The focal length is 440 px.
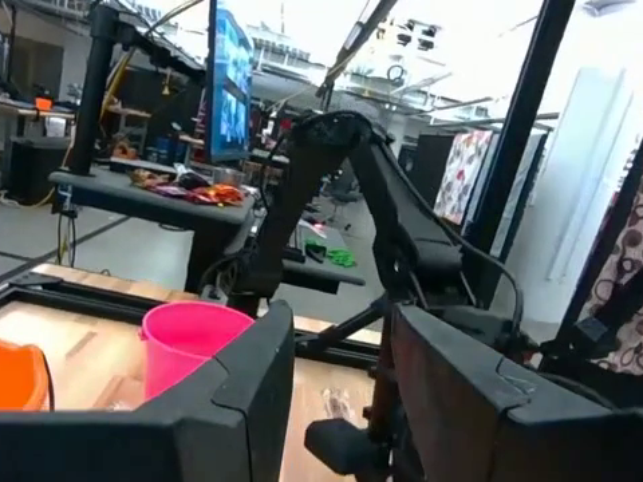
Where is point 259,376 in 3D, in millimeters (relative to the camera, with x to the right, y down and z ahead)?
(-10, 21, 68)

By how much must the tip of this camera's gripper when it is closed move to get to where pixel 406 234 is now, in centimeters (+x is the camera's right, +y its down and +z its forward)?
(7.3, -2.6, 30.2)

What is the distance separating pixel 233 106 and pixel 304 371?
87.8 centimetres

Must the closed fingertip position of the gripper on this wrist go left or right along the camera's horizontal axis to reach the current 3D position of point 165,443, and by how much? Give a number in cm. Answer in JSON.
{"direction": "left", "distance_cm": 1.9}

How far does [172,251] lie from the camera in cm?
374.6

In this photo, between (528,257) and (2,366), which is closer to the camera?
(2,366)

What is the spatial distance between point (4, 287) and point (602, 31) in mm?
4791

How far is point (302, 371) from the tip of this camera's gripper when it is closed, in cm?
62.7

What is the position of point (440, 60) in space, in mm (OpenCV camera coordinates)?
(1303, -1988, 4840)

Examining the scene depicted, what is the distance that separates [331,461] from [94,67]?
102.8 centimetres

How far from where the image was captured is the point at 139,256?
3.397 m

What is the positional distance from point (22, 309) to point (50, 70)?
5.152 m

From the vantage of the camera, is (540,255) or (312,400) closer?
(312,400)

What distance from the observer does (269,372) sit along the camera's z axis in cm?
7.2

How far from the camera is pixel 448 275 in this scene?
1.350 ft

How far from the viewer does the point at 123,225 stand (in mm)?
4095

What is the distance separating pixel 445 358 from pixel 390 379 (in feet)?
1.145

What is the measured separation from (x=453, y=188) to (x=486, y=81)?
3.955ft

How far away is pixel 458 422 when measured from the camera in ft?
0.232

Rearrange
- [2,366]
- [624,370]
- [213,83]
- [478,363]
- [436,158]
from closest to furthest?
[478,363]
[2,366]
[213,83]
[624,370]
[436,158]

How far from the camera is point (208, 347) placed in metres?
0.576

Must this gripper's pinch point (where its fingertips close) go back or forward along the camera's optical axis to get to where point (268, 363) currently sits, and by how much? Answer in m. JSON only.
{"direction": "back", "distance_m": 0.037}

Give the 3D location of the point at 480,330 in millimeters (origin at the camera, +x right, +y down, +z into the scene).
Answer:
(125, 71, 347)

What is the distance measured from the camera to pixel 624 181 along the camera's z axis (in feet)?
9.071

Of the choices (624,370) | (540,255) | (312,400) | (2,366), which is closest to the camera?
(2,366)

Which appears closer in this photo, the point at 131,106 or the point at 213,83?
the point at 213,83

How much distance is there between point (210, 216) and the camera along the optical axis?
102.5 centimetres
